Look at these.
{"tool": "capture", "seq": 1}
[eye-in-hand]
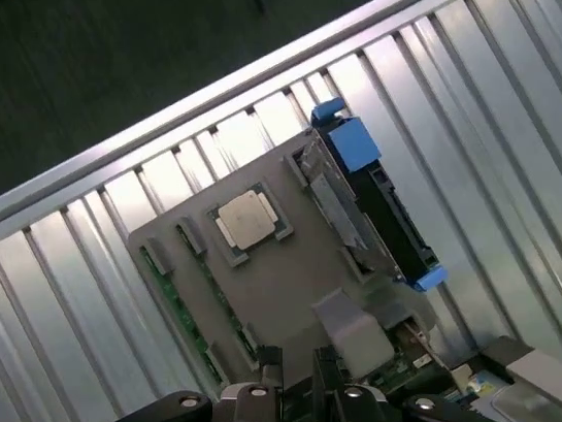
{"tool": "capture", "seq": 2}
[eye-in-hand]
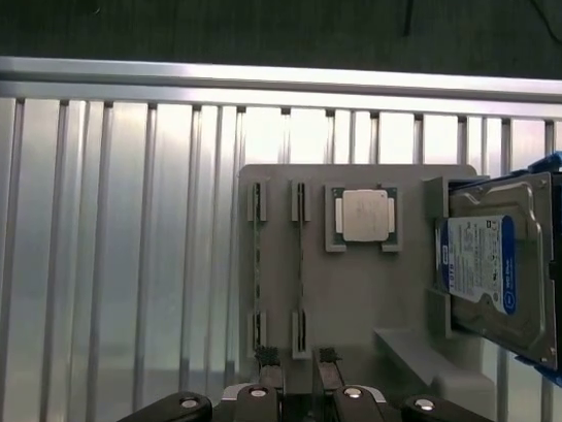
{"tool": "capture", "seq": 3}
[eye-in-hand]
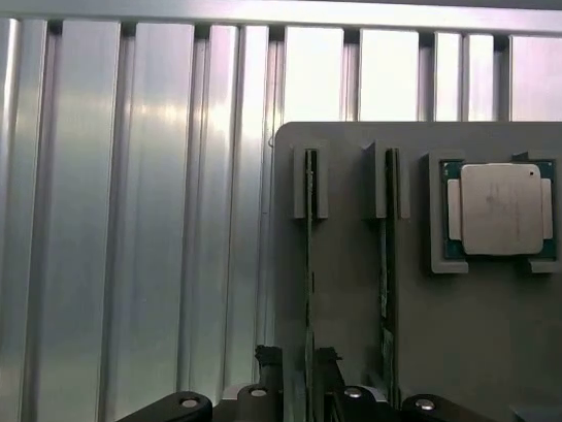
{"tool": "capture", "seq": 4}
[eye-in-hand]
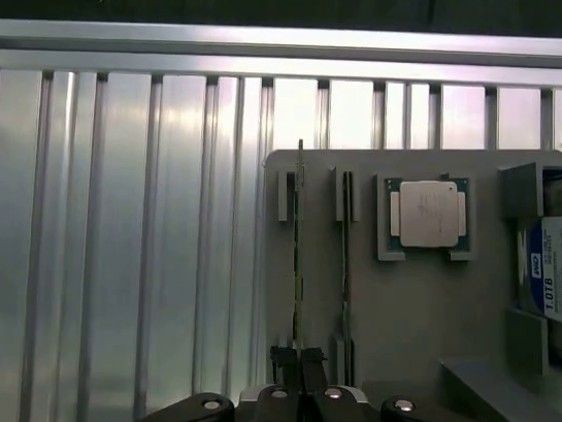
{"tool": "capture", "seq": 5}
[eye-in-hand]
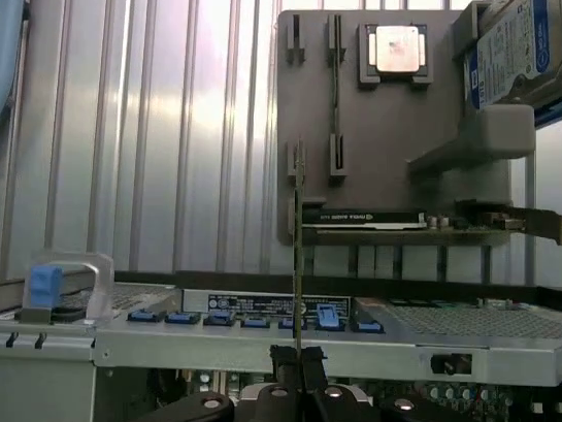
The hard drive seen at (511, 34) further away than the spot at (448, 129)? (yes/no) No
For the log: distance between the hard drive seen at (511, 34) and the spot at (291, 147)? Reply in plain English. Straight line: 18.6 cm.
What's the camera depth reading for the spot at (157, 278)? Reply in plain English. Approximately 35.9 cm.
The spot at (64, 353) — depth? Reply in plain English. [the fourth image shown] About 28.0 cm from the camera.
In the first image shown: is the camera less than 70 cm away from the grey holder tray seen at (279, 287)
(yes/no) Yes
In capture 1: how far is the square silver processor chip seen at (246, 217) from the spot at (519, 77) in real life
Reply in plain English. That's roughly 29.8 cm.
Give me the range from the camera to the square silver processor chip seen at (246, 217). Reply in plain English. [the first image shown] Roughly 36.0 cm from the viewpoint.
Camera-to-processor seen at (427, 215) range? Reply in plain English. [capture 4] Roughly 26.3 cm from the viewpoint.
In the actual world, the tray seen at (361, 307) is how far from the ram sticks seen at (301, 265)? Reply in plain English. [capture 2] About 6.3 cm apart.
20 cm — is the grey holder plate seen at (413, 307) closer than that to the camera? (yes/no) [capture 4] No
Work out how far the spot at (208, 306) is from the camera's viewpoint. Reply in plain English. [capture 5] 34.7 cm or so.
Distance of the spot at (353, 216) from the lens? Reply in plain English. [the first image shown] I'd estimate 25.1 cm.
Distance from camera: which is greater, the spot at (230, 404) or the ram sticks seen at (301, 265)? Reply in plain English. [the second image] The ram sticks seen at (301, 265) lie farther out.
